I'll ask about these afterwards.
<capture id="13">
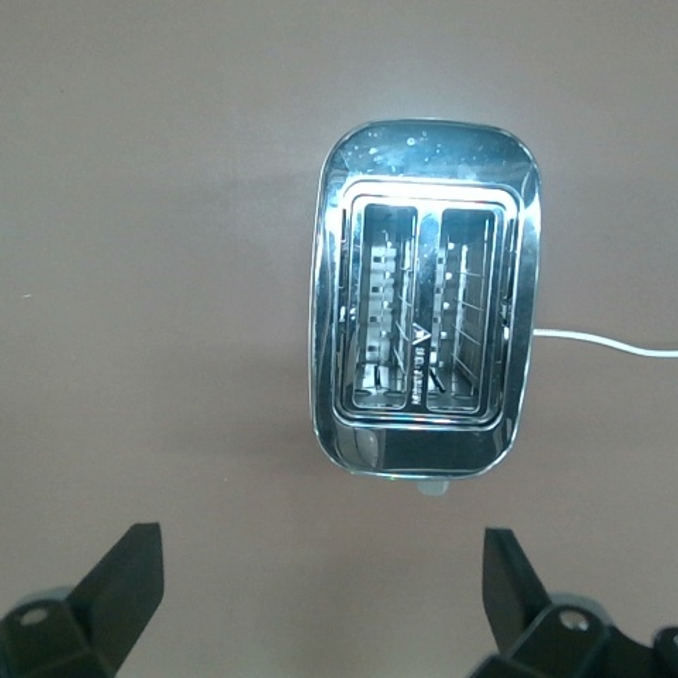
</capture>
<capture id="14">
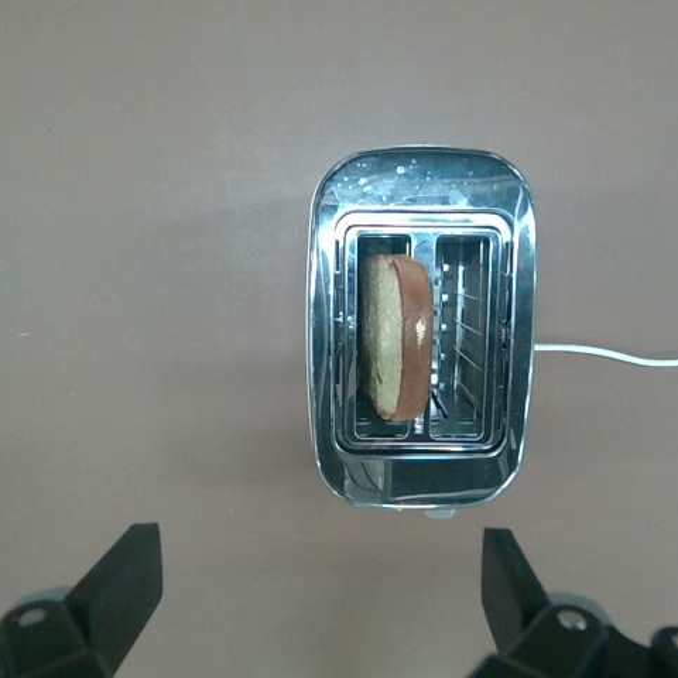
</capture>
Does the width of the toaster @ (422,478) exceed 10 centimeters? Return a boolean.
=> true
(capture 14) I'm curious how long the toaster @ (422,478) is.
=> around 24.5 centimeters
